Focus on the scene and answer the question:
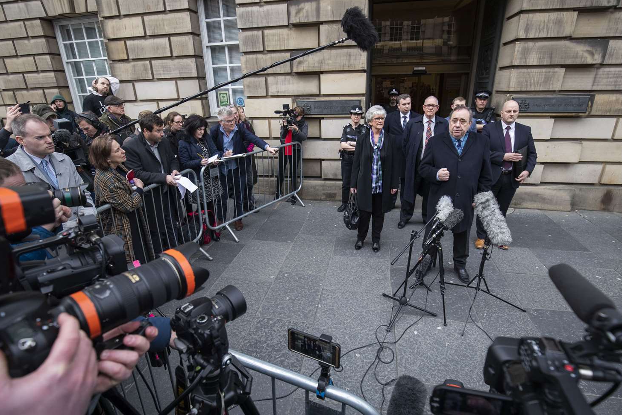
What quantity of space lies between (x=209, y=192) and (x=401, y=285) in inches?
130

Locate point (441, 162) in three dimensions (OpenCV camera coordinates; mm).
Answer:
(1619, -563, 4048)

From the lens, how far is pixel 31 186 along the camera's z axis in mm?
1014

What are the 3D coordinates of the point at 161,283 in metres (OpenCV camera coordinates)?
(-0.58, 0.29, 1.26)

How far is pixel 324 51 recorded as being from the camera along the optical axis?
662 centimetres

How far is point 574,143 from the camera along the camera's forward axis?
20.6 feet

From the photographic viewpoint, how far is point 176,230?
4.89 m

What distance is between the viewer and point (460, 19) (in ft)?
32.6

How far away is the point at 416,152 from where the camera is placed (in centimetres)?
549

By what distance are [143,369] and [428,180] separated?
12.3 feet

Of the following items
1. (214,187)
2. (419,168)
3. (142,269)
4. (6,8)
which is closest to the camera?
(142,269)

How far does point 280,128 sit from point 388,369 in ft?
18.8

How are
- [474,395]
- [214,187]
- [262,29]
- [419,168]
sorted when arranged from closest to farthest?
[474,395]
[419,168]
[214,187]
[262,29]

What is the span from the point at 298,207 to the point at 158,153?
10.3 ft

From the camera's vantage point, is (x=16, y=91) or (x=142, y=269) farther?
(x=16, y=91)

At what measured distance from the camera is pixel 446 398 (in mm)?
1067

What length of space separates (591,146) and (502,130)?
2838mm

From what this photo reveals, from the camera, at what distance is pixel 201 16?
7.54m

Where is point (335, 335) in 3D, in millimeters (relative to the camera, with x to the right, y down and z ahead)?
(239, 1271, 3220)

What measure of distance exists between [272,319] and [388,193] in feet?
7.78

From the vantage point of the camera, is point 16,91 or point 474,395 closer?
point 474,395

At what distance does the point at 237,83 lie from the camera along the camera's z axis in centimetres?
789

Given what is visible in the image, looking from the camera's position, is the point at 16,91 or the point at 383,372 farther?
the point at 16,91
